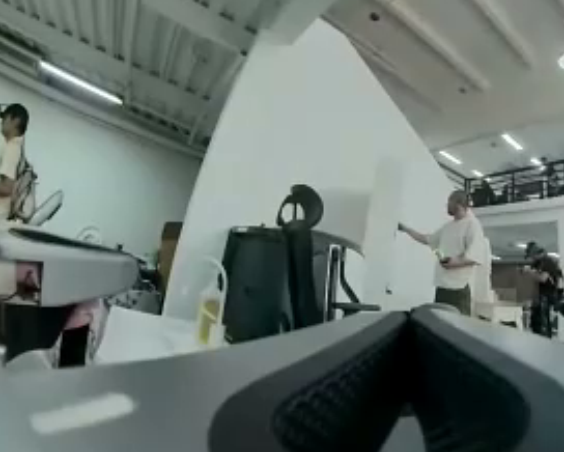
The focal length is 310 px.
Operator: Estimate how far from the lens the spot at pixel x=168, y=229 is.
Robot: Around 2921 mm.
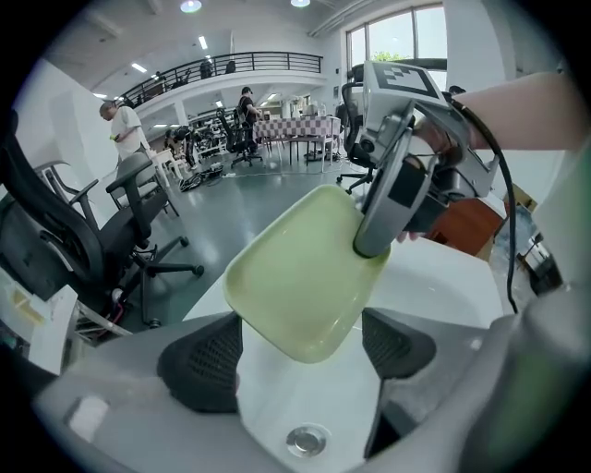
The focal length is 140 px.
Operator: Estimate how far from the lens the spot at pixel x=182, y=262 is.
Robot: Around 755 mm.
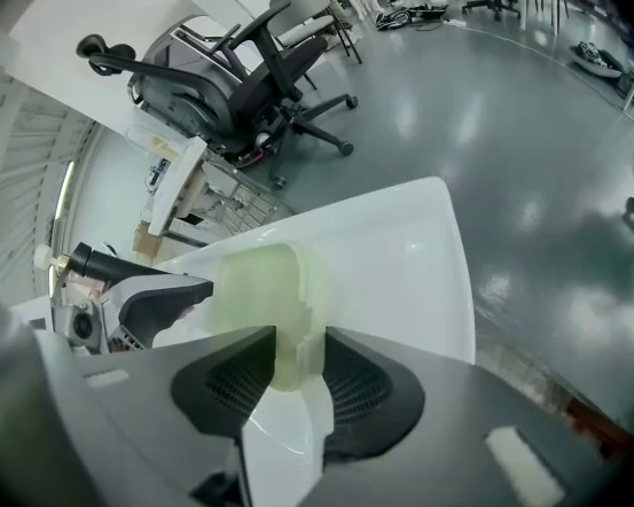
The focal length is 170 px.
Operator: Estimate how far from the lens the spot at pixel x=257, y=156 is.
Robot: Around 1056 mm.
